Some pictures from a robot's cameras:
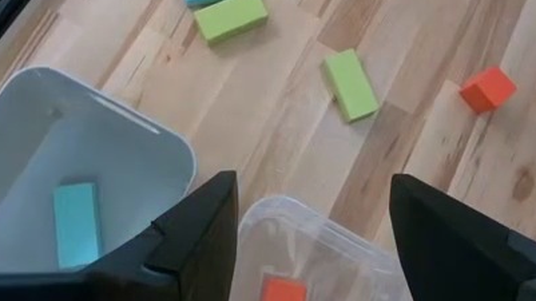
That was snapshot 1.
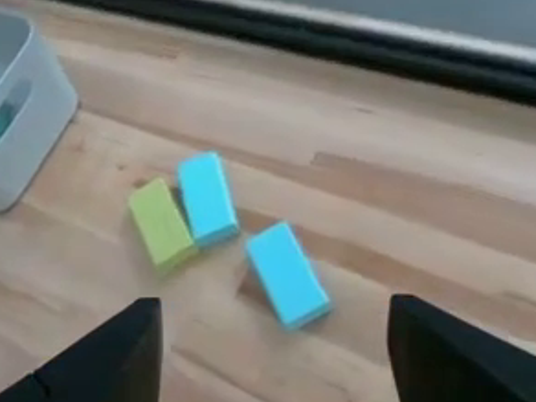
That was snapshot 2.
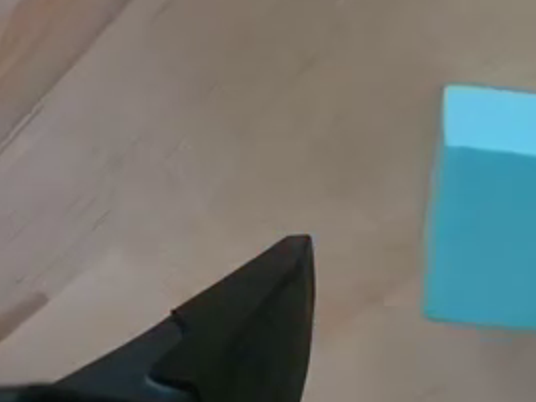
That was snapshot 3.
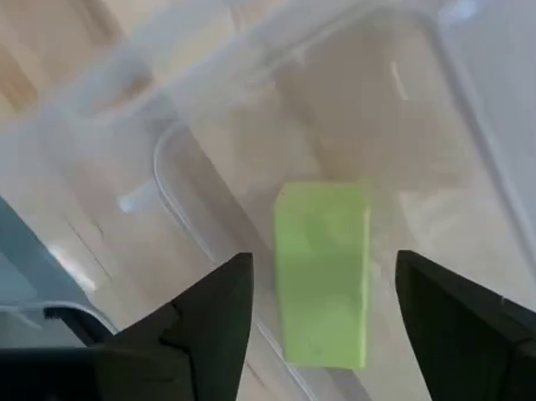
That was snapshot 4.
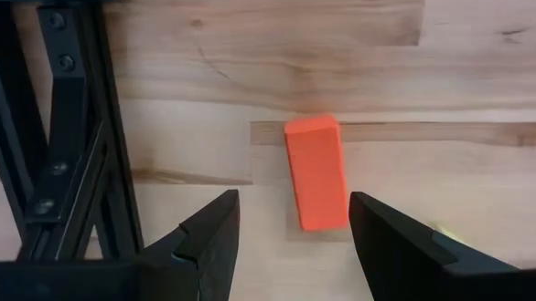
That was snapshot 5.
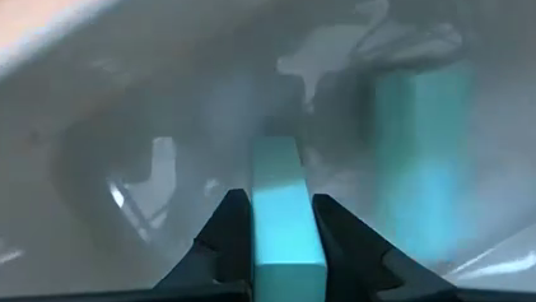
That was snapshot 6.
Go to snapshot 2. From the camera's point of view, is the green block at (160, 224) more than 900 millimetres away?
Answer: no
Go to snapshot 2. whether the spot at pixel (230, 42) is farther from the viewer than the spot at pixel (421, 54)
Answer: yes
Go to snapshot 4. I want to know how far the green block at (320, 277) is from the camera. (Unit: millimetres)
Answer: ~126 millimetres
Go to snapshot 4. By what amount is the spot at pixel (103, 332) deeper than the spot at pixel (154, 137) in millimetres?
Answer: ~43 millimetres
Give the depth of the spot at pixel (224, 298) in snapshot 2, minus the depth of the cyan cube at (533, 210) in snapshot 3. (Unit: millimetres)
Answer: 288 millimetres
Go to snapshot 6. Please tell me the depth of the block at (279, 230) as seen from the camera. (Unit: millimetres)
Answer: ~85 millimetres
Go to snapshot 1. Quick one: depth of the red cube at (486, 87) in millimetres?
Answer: ~375 millimetres
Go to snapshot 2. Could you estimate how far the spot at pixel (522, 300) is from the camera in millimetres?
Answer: ~333 millimetres
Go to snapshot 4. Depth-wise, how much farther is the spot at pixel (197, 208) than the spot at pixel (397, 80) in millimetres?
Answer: ~32 millimetres
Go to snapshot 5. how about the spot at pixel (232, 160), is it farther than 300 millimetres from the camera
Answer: no
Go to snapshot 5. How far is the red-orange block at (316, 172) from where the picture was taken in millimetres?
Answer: ~168 millimetres
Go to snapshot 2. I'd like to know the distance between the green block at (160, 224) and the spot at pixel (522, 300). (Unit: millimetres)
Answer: ~223 millimetres
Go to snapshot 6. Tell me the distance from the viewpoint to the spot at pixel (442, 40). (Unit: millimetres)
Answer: ~143 millimetres
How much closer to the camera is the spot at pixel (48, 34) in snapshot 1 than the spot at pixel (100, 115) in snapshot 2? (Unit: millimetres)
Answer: 97 millimetres
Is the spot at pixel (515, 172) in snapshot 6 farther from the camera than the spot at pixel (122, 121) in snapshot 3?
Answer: yes
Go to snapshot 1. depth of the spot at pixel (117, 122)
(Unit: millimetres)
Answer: ~343 millimetres
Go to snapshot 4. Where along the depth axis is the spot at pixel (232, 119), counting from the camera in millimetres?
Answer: ~147 millimetres
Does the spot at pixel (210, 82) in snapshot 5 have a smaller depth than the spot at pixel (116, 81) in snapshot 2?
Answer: yes
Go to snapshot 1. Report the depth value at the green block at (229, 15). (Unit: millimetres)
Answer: ~379 millimetres
